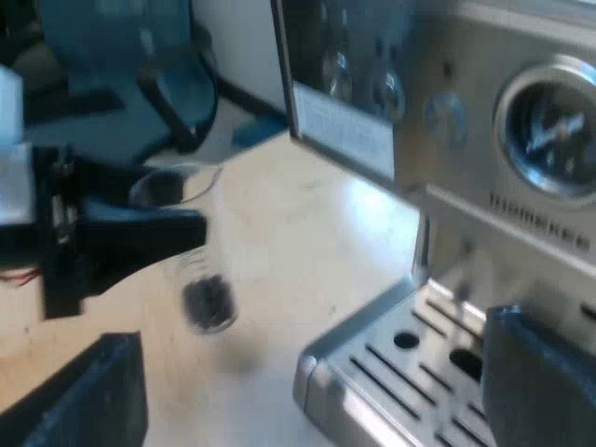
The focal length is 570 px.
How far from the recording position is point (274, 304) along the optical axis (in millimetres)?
537

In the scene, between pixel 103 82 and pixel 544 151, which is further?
pixel 103 82

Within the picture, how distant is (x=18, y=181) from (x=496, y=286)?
306 mm

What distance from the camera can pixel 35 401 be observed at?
77 mm

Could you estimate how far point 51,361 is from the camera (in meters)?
0.512

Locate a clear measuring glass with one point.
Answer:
(200,279)

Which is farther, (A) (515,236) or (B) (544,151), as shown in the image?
(A) (515,236)

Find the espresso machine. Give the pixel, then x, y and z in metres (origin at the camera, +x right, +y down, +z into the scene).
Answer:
(484, 140), at (0.063, -0.033, 0.203)

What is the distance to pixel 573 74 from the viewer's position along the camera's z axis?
0.165 metres

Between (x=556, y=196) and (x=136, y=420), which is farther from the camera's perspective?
(x=556, y=196)

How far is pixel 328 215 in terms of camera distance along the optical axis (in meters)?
0.635

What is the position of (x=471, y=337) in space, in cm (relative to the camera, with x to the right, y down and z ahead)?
(11.9, 7.4, 41.0)

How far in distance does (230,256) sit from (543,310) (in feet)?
1.073

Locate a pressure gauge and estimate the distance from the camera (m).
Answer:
(554, 126), 0.180 m

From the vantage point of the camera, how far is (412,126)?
0.230 meters

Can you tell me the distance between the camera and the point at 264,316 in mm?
526

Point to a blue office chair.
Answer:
(140, 84)

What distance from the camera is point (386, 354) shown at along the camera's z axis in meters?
0.406

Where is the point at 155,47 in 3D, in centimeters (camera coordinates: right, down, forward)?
(-39.2, -48.6, 149.5)

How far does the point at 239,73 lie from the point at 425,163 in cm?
229.8

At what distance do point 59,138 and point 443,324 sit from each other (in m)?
1.326
